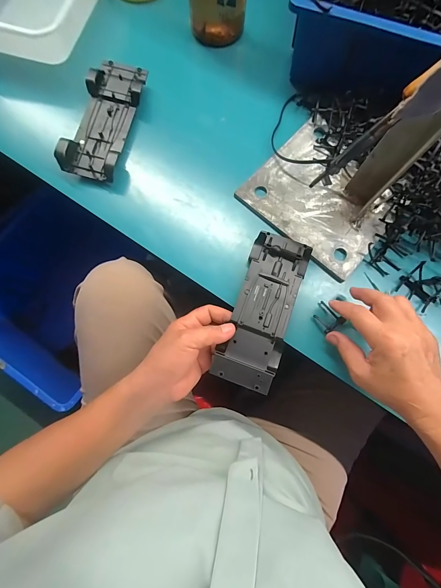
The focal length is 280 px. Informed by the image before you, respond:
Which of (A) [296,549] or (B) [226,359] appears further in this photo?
(B) [226,359]

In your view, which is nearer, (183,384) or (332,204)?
(183,384)

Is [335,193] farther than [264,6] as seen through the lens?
No

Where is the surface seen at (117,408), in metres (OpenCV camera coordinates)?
(-0.110, 0.123, 0.302)

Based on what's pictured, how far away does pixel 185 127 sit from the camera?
1.524 feet

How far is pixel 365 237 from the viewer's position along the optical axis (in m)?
0.39

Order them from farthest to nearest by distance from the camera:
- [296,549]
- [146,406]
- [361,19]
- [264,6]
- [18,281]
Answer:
[18,281] > [264,6] > [361,19] > [146,406] > [296,549]

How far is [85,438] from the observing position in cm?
30.4

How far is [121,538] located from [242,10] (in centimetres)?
66.2

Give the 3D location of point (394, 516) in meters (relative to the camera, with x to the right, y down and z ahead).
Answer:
(0.384, 0.490, 0.605)

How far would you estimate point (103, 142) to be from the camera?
40.6 centimetres

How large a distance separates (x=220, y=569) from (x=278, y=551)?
0.04 m

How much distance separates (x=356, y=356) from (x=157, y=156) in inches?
15.16

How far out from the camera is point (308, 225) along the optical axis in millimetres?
389

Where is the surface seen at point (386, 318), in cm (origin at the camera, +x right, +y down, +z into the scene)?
(17.3, 2.5, 28.7)

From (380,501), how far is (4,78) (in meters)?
1.11

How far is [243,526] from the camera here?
0.21m

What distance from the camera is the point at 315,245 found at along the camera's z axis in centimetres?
38.2

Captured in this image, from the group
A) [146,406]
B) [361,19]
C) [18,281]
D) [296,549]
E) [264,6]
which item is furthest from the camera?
[18,281]

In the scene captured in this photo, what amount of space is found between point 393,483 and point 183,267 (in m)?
0.68

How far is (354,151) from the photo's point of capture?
26.7 centimetres

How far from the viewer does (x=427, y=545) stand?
0.55 m

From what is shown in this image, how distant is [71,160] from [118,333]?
0.25 m
